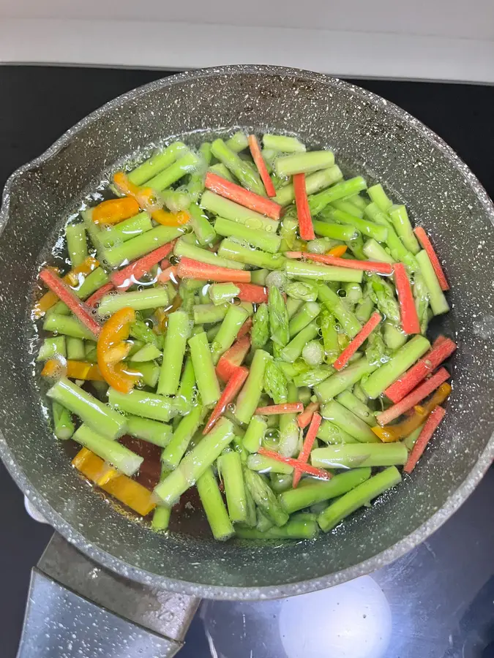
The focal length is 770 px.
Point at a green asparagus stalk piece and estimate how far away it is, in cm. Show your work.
Position in the image: (322, 490)
Edge pixels: (281, 505), (369, 473)
Apparent size = sqrt((369 - 281)^2 + (505 - 473)^2) = 94 px
Physical size: about 5.1 cm
Distance from the camera = focal length * physical size / apparent size = 770 * 5.1 / 94 = 41.8 cm
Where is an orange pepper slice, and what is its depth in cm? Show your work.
Position in the image: (107, 351)
Edge pixels: (116, 311), (116, 390)
Apparent size = 390 - 311 = 79 px
Physical size: about 4.4 cm
Distance from the camera = focal length * physical size / apparent size = 770 * 4.4 / 79 = 42.9 cm
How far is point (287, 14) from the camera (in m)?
0.50
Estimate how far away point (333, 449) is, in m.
0.42
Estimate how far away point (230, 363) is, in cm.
43.2
